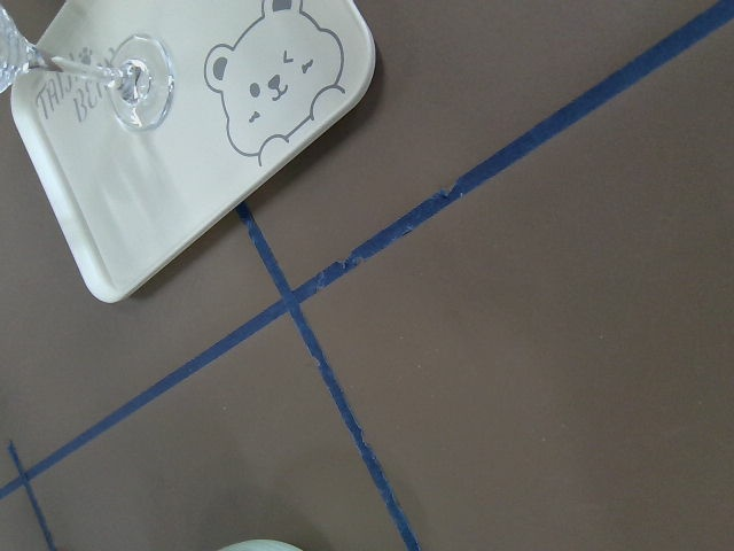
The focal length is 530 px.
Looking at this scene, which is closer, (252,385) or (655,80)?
(655,80)

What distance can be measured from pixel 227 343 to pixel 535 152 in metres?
0.250

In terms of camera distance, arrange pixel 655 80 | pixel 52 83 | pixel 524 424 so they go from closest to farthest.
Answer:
pixel 655 80 → pixel 524 424 → pixel 52 83

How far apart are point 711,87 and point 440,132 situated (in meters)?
0.129

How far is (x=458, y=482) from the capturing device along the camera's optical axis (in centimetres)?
31.6

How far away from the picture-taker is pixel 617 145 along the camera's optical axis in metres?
0.258

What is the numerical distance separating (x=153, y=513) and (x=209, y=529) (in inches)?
2.55

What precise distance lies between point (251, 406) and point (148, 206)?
6.83 inches

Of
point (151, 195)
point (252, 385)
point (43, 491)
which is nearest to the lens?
point (252, 385)

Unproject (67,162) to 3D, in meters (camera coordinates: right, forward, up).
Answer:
(-0.257, 0.451, 0.095)

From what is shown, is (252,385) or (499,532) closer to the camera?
(499,532)

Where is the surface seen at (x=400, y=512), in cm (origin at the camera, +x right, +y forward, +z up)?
(2.1, 33.7, -15.2)

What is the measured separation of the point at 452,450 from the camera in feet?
1.036

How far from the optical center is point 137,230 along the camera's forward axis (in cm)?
41.9

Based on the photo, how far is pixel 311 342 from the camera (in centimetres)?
35.5

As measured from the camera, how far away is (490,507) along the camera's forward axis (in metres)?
0.308

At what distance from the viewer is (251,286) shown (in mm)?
374

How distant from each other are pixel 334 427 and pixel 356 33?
0.812 feet

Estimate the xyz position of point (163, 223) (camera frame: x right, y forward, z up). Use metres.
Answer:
(-0.156, 0.405, 0.039)

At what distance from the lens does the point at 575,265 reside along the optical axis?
0.896 ft

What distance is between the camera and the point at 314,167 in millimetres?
339

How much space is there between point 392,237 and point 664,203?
14.3 centimetres

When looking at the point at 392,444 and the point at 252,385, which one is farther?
the point at 252,385
